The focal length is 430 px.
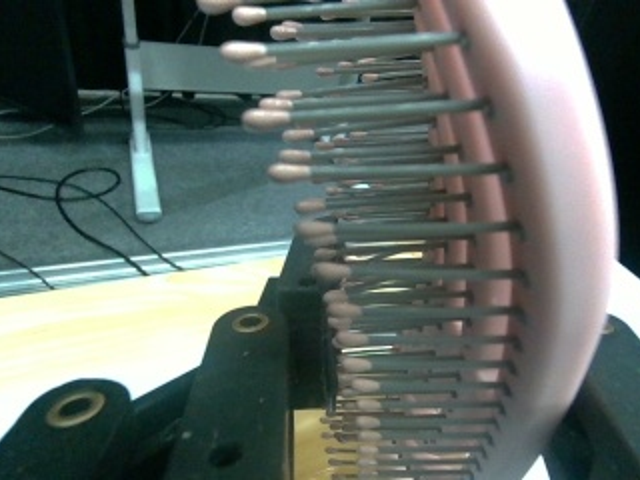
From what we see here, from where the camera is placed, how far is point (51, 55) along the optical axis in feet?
4.177

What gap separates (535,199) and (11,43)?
164.6 centimetres

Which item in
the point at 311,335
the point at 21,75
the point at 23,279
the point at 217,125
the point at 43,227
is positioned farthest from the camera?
the point at 217,125

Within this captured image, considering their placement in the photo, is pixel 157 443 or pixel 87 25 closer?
pixel 157 443

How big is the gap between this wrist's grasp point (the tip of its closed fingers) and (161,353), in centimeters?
25.5

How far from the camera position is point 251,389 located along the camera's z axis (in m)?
0.062

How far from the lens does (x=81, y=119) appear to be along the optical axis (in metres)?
1.401

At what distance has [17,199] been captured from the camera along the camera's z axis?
4.240ft

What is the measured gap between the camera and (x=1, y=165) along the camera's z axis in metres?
1.396

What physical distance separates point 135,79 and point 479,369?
1524 mm

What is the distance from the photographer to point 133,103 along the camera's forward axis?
1.413 m

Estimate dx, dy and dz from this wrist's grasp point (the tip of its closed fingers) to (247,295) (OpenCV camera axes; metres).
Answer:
(-0.081, 0.041, 0.266)

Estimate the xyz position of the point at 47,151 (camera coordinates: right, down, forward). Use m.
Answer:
(-0.893, -0.293, 1.489)

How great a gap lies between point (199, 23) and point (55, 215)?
81.4cm

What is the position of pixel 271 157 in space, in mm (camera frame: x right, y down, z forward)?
(-188, -325, 1719)

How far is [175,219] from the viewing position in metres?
1.345

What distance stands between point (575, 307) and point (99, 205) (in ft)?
4.775

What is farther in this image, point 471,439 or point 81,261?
point 81,261

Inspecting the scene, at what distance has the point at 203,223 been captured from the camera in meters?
1.352

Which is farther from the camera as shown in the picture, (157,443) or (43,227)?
(43,227)

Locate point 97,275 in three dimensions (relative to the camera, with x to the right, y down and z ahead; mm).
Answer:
(-559, 88, 1135)

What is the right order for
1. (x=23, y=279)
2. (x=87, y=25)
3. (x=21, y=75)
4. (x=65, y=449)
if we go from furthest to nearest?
(x=87, y=25)
(x=21, y=75)
(x=23, y=279)
(x=65, y=449)

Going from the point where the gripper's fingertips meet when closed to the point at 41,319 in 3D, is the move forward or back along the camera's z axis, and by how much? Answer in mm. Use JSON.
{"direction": "forward", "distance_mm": 220}

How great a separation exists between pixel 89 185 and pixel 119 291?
3.912 ft

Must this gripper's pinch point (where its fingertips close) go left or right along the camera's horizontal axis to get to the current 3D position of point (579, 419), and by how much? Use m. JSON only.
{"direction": "right", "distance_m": 0.018}

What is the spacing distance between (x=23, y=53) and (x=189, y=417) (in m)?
1.604

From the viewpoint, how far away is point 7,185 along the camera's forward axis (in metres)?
1.331
